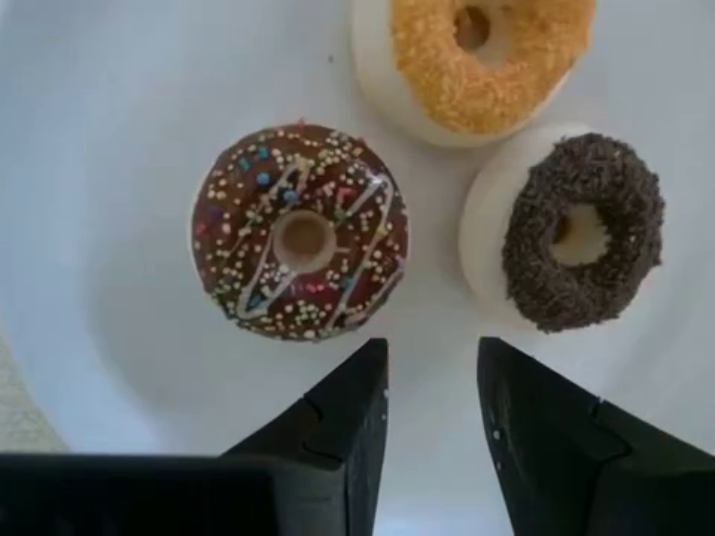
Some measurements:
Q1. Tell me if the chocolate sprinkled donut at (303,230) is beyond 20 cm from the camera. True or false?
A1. False

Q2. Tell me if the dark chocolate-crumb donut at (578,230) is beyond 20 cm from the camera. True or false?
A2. False

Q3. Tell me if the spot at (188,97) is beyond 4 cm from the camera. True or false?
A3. True

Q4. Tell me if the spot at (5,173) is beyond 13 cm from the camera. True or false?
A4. False

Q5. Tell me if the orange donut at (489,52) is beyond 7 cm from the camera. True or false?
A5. True

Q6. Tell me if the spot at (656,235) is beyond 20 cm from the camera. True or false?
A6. False

